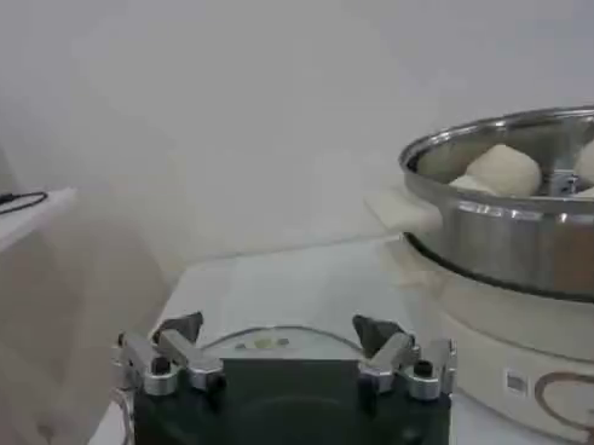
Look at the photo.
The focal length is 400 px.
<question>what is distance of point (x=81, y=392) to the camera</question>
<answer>In this image, the depth of point (x=81, y=392) is roughly 0.980 m.</answer>
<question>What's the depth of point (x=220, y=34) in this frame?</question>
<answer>Looking through the camera, point (x=220, y=34) is about 0.649 m away.</answer>
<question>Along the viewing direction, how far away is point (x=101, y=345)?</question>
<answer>The camera is separated from point (x=101, y=345) by 0.917 m.</answer>
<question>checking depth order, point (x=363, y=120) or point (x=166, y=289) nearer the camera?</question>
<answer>Between point (x=363, y=120) and point (x=166, y=289), the lens is nearest to point (x=363, y=120).</answer>
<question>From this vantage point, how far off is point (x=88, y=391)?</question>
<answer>The distance between the camera and point (x=88, y=391) comes out to 0.977 m.</answer>
